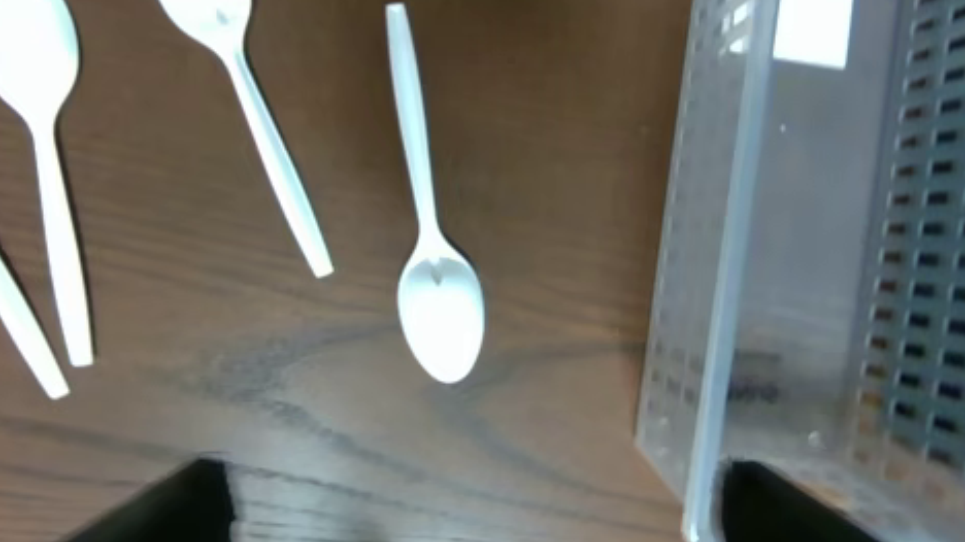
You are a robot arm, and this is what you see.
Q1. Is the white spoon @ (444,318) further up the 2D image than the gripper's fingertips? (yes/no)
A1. Yes

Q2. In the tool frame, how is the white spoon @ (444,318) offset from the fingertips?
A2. Left by 1.1cm, down by 8.4cm, forward by 18.8cm

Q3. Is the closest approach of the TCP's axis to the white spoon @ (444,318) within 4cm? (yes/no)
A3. No

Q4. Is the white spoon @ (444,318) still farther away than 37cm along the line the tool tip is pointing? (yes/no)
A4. No

